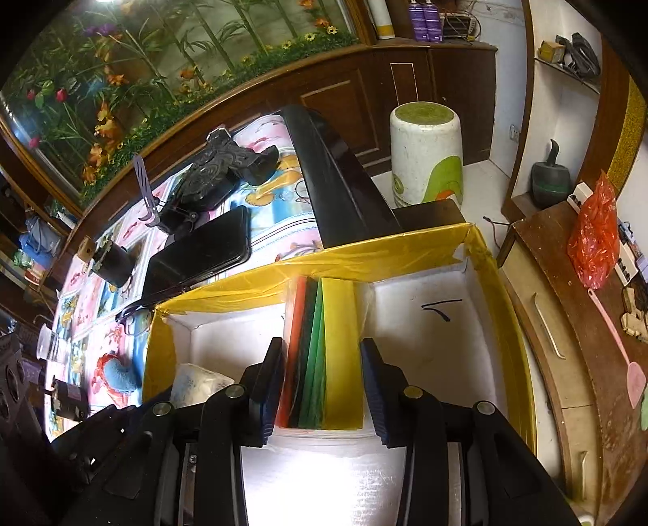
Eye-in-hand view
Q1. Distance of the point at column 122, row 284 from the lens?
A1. The point at column 122, row 284 sits about 29.8 cm away.

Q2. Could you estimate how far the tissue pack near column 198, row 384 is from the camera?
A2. Depth: 13.2 cm.

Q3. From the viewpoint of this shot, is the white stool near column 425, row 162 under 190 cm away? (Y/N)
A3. Y

